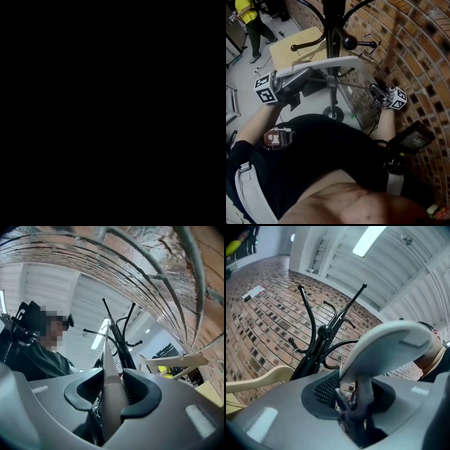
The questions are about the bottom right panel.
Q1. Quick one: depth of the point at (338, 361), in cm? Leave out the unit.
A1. 48.1

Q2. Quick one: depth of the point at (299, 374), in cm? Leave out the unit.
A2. 14.5

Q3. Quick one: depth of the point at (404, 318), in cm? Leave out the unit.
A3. 111.0

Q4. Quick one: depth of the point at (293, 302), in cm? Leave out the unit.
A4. 57.2

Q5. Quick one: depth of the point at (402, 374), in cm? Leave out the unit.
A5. 66.1

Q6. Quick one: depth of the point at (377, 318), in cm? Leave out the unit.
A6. 104.1

